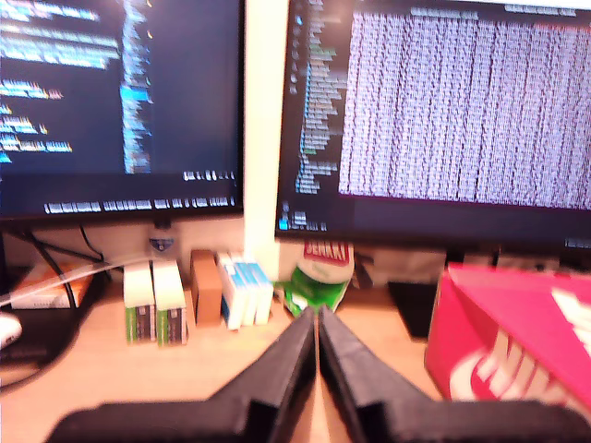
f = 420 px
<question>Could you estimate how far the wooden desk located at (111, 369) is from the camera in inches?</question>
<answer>17.0</answer>
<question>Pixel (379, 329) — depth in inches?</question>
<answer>21.7</answer>
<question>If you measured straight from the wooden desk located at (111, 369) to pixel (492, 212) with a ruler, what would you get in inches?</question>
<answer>18.7</answer>
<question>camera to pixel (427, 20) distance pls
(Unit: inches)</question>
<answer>19.4</answer>
